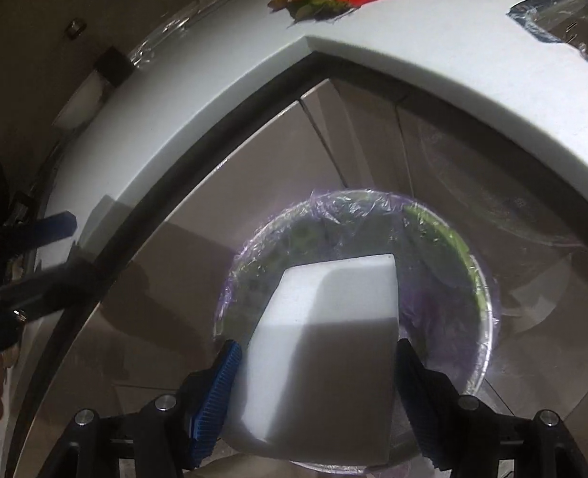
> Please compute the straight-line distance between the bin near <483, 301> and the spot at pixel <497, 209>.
Close to 0.077 m.
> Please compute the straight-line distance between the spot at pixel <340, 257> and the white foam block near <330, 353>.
Close to 0.236 m.
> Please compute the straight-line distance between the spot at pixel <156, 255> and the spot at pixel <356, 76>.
Close to 0.241 m.
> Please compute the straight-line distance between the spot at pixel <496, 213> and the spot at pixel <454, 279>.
Close to 0.084 m.
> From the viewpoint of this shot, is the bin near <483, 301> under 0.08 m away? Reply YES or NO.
NO
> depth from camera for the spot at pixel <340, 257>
About 0.334 m from the camera.
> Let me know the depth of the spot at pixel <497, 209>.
The camera is 0.170 m from the spot at pixel <497, 209>.
